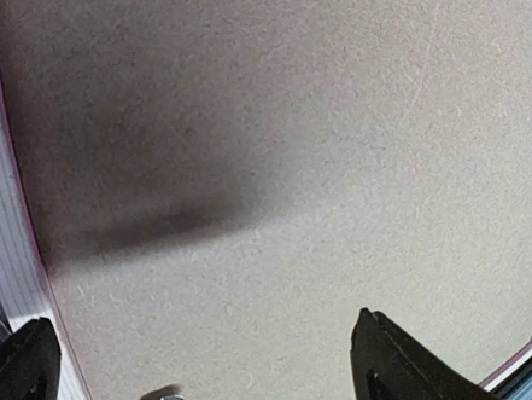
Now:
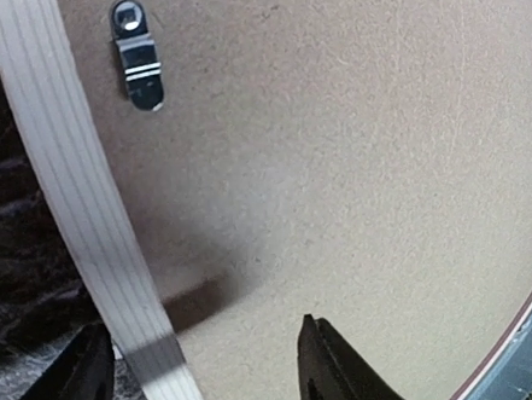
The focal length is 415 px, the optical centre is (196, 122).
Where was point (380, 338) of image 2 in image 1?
[470, 332]
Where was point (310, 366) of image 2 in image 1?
on the gripper
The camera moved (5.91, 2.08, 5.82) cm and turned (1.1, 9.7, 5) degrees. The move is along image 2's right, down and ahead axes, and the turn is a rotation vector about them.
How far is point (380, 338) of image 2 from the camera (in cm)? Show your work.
Same point in image 1: (470, 332)
Lens distortion: too large to triangulate
Estimated depth ≈ 15.3 cm
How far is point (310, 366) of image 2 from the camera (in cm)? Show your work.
Same point in image 1: it moves with the camera, so can't triangulate
Estimated depth ≈ 7.6 cm
